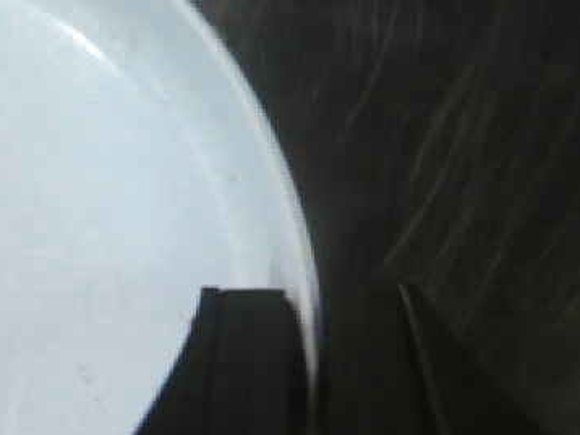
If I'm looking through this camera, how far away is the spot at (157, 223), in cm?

15

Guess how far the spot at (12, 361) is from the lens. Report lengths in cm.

15

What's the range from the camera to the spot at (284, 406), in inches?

4

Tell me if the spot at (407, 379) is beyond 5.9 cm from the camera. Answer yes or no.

Yes.

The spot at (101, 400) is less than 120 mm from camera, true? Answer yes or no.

No.

